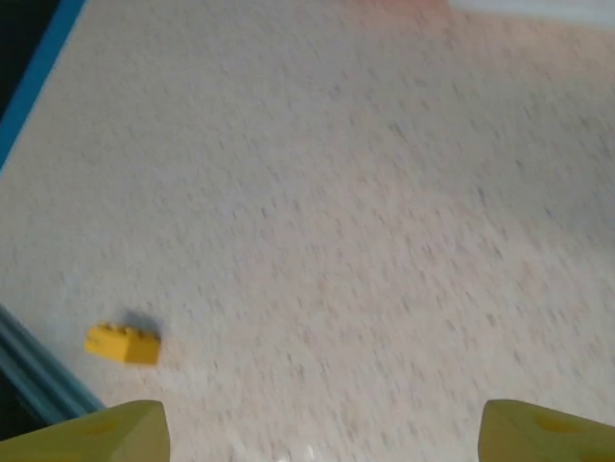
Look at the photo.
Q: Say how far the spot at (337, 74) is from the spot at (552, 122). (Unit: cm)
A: The direct distance between the spot at (337, 74) and the spot at (552, 122) works out to 15.8 centimetres.
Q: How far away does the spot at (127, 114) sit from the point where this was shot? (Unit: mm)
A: The spot at (127, 114) sits 500 millimetres from the camera.
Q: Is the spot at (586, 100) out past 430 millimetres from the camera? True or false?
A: False.
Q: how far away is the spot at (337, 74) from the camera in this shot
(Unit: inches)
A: From the viewpoint of this photo, the spot at (337, 74) is 15.1 inches away.
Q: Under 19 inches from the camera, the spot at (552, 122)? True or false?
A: True.
